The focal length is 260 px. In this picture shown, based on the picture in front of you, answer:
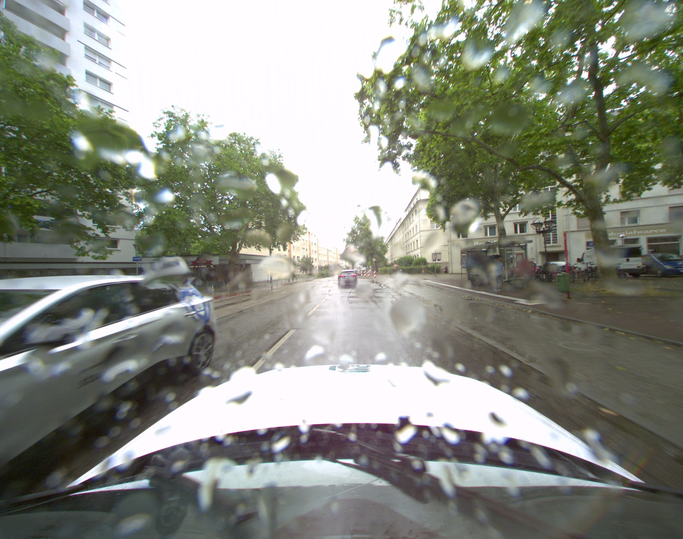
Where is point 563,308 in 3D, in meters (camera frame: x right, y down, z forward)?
(6.63, 1.22, 7.80)

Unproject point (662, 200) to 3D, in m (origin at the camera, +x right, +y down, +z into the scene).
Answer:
(34.55, -7.25, 27.94)

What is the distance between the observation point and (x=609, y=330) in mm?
5641

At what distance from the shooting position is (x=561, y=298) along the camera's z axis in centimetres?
933

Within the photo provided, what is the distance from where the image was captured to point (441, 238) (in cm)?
4619

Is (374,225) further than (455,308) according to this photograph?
Yes

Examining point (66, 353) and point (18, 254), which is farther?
point (18, 254)

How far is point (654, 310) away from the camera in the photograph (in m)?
6.65

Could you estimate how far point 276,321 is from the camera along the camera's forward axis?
7.79 meters

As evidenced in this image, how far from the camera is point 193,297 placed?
13.1 feet

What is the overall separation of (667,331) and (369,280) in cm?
3512

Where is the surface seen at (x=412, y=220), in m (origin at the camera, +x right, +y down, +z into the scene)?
(14.48, -10.35, 56.10)

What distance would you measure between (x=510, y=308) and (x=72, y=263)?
4040cm

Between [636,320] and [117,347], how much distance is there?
9.80 metres

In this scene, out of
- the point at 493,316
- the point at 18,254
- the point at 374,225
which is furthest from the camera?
the point at 374,225

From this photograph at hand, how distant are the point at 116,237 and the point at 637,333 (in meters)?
43.6

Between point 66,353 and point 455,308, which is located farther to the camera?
point 455,308

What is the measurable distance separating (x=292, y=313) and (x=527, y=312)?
7869 mm

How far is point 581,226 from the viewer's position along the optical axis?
3102 cm

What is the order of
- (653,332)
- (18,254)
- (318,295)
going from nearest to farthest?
(653,332), (318,295), (18,254)

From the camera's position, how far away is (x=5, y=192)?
46.8 feet

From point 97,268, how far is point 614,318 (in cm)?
4080

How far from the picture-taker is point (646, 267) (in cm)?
1616
